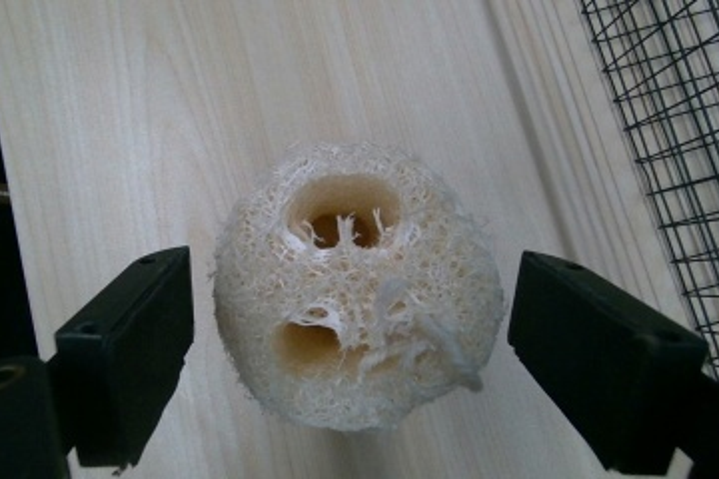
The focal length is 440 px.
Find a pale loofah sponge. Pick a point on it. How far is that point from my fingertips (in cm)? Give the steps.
Where the fingertips would meet: pixel (343, 264), depth ≈ 11.2 cm
Pale loofah sponge: pixel (360, 294), depth ≈ 8.9 cm
Forward = object depth - fingertip depth = 8.9 - 11.2 = -2.3 cm
Right of the fingertips ≈ 0.2 cm
Down from the fingertips ≈ 0.5 cm
Total distance = √(forward² + right² + down²) = √((-2.3)² + 0.2² + 0.5²) = 2.4 cm
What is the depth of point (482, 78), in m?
0.18
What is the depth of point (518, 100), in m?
0.18
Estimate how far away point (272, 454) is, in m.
0.16
